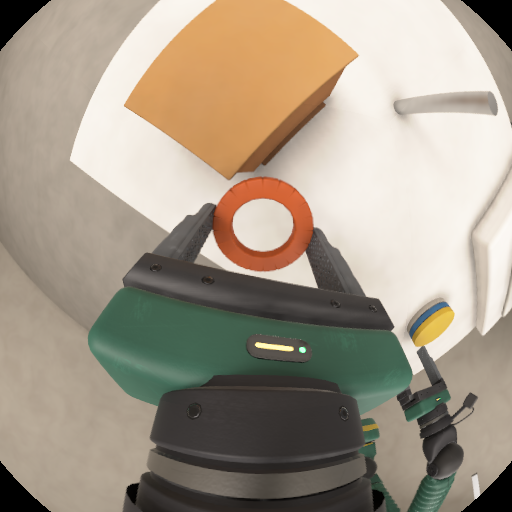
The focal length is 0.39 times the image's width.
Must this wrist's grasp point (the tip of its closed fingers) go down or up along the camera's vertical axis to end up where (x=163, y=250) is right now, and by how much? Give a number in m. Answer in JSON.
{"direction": "down", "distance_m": 0.025}

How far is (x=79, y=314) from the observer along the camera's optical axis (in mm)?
1836

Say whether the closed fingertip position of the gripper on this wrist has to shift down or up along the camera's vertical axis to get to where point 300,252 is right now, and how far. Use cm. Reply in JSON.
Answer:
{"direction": "down", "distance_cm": 2.4}

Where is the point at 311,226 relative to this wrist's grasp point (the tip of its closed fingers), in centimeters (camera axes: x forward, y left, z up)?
(-1.6, -4.2, -0.2)

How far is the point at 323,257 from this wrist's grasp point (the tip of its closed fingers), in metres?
0.067

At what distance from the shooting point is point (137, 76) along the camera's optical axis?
0.179 meters

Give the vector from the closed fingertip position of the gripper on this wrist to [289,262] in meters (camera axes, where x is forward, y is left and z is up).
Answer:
(0.004, -0.026, -0.034)

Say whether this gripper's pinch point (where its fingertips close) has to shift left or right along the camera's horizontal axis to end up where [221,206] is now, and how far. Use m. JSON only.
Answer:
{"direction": "left", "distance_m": 0.035}

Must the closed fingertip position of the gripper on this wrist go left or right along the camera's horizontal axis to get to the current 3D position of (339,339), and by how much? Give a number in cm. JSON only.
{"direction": "right", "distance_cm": 2.1}

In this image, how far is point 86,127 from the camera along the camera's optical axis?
21.2cm

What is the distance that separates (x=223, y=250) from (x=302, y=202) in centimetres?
8.3

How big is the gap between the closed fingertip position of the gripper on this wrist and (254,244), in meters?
0.151

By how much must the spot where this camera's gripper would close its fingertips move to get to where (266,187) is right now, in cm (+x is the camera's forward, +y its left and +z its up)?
(-3.3, -0.2, 2.7)

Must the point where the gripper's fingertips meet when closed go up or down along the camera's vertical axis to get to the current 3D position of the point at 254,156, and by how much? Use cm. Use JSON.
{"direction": "up", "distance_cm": 7.6}

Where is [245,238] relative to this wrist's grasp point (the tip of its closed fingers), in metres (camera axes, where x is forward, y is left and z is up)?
(0.145, 0.024, 0.001)

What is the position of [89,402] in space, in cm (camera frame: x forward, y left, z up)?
(136.5, 212.8, -187.2)

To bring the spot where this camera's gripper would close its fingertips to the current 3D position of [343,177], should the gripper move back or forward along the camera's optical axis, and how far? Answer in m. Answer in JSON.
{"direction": "forward", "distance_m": 0.084}

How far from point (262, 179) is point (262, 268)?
0.085 metres

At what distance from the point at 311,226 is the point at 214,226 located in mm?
85

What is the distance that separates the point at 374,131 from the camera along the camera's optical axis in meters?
0.223
